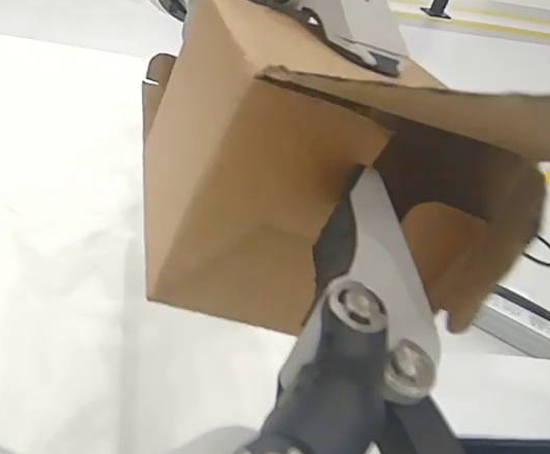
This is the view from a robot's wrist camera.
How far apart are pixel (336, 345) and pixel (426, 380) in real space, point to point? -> roughly 18 millimetres
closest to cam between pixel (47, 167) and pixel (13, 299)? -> pixel (13, 299)
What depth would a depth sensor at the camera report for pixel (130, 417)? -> roughly 293 millimetres
